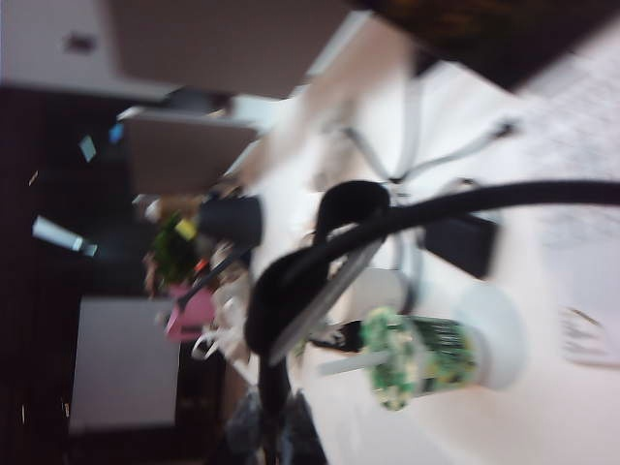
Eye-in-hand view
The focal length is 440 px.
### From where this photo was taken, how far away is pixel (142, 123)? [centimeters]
about 106.0cm

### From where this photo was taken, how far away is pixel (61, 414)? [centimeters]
about 414.0cm

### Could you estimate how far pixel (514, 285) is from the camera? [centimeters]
about 38.3cm

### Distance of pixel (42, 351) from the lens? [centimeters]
about 408.3cm

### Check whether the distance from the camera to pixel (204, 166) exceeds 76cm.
yep

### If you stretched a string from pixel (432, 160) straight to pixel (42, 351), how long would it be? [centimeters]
about 462.3cm

